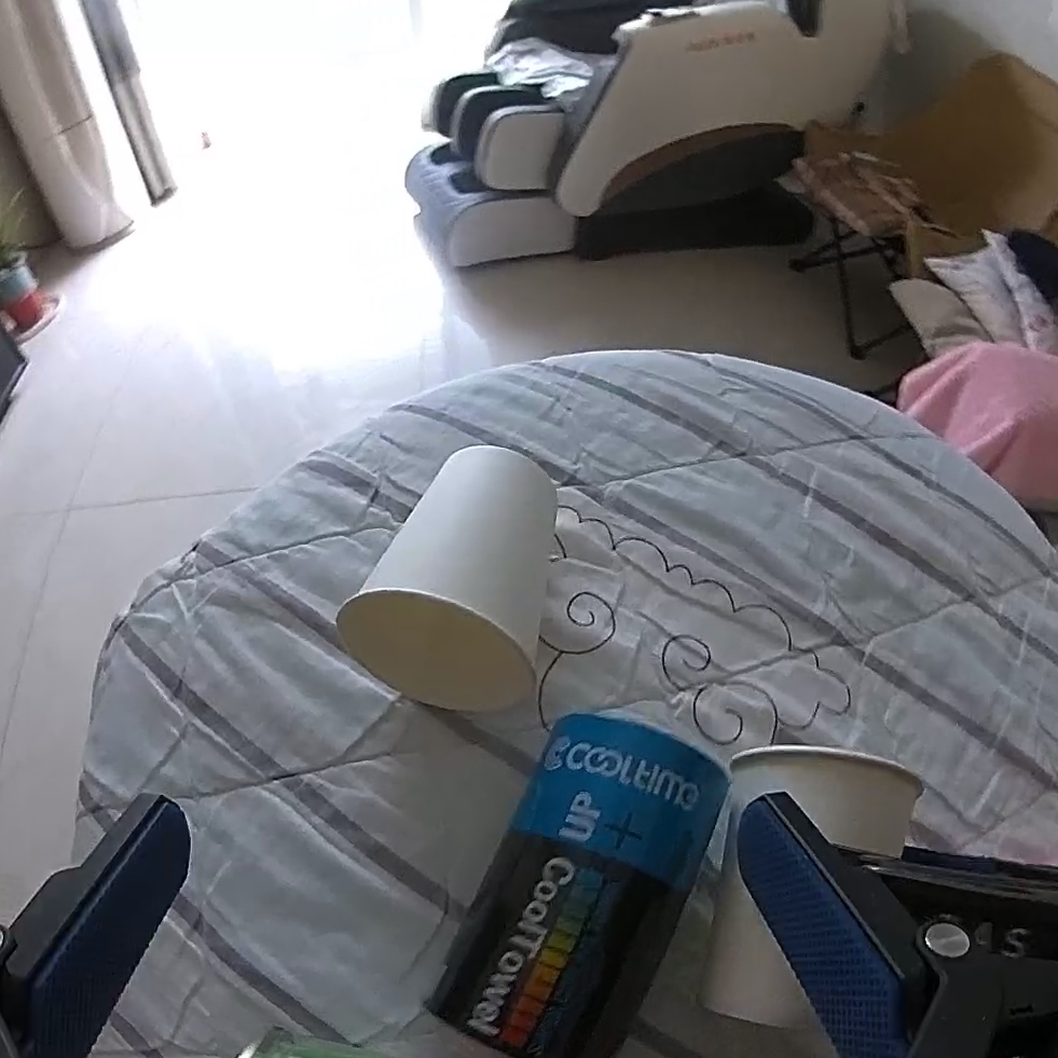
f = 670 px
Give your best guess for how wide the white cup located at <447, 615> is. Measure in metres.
0.060 m
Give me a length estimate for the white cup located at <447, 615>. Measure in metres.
0.102 m
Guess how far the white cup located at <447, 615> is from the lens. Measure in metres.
0.212 m
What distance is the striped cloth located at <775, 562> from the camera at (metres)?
0.283 m
